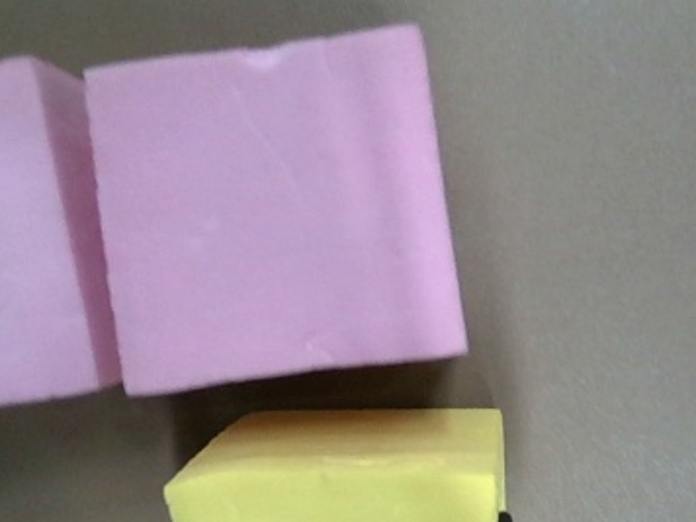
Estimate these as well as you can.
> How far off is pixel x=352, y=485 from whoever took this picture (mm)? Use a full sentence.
From the lens, pixel x=352, y=485 is about 127 mm away.
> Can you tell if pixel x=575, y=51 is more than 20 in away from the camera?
no
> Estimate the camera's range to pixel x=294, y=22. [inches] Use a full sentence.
Pixel x=294, y=22 appears at a camera distance of 7.8 in.
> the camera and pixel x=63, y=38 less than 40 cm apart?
yes
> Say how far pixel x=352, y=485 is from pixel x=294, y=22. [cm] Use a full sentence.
The direct distance between pixel x=352, y=485 and pixel x=294, y=22 works out to 12.3 cm.
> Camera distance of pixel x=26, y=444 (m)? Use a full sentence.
In camera coordinates, pixel x=26, y=444 has a depth of 0.202 m.
